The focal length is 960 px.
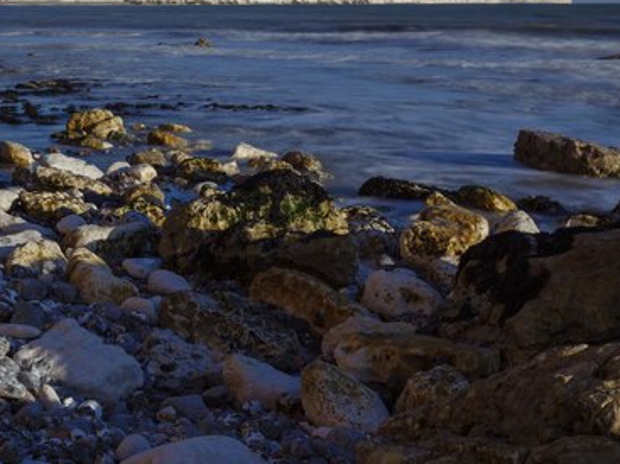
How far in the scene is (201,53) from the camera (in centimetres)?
3243

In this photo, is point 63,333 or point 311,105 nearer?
point 63,333

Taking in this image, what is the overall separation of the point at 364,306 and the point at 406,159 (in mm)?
6433

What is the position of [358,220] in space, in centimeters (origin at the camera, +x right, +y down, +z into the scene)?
(39, -10, 768)

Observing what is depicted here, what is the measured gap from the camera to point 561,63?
27959 millimetres

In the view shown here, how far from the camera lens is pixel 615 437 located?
2242 millimetres

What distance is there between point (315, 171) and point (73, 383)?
6.89 m

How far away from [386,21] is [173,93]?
175ft

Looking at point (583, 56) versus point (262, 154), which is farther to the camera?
point (583, 56)

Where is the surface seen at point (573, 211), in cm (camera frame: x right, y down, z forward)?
(240, -19, 882)

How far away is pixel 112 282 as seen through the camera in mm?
5128

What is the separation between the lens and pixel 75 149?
11717 mm

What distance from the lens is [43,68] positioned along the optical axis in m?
24.8

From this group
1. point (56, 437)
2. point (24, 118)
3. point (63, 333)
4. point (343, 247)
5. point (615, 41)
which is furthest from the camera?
point (615, 41)

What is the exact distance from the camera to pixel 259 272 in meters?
5.61

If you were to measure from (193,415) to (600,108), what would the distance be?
14.9 m

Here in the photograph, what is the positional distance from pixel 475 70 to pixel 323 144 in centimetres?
1384

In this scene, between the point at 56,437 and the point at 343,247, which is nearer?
the point at 56,437

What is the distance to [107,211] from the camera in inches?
289

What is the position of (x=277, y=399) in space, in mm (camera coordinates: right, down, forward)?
(-129, 669, 3889)

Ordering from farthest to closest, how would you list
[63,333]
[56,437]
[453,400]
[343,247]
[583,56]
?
[583,56] → [343,247] → [63,333] → [56,437] → [453,400]

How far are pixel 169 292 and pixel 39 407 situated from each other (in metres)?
1.87

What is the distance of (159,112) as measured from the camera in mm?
16055
